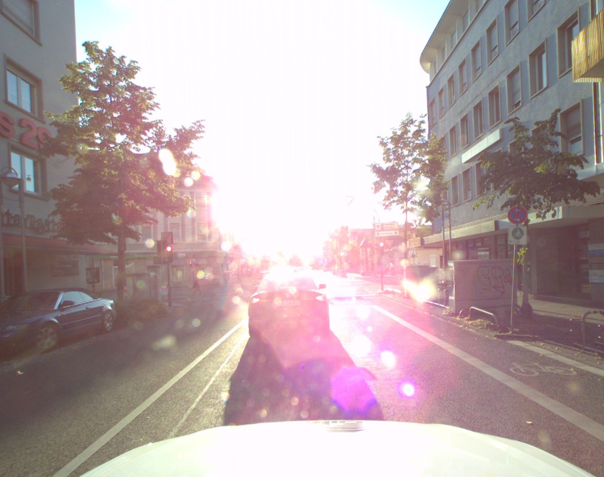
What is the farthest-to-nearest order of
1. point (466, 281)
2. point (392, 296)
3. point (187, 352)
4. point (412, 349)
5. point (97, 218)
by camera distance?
point (392, 296), point (97, 218), point (466, 281), point (187, 352), point (412, 349)

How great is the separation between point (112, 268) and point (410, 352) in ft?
138

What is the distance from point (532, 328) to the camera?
28.2ft

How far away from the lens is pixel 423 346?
24.1ft

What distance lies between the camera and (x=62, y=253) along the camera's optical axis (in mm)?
14403

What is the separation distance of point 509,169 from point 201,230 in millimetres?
41029

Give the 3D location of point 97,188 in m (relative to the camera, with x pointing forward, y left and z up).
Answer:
(15.00, 7.29, 1.70)

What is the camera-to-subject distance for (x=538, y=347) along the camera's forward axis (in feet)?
23.0

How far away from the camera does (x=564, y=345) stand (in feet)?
23.0

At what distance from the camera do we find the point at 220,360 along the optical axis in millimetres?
6884

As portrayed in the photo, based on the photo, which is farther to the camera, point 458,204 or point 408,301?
point 458,204

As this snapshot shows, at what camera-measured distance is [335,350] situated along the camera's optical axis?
7.26 m

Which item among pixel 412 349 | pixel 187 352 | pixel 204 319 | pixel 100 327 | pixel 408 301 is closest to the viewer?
pixel 412 349

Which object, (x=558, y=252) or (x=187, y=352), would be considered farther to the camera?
(x=558, y=252)

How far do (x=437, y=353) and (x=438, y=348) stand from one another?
1.44 feet

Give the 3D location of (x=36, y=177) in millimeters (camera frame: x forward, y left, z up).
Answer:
(16721, 10446, 2311)

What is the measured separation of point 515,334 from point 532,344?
0.83 metres

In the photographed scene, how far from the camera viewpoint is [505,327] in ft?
29.5

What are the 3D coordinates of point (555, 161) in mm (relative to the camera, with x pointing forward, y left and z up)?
(8699, -5635, 1671)

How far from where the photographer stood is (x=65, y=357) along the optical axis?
26.7 feet

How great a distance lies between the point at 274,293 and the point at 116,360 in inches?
126

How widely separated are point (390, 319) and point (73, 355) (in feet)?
25.6

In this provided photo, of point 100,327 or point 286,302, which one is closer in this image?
point 286,302
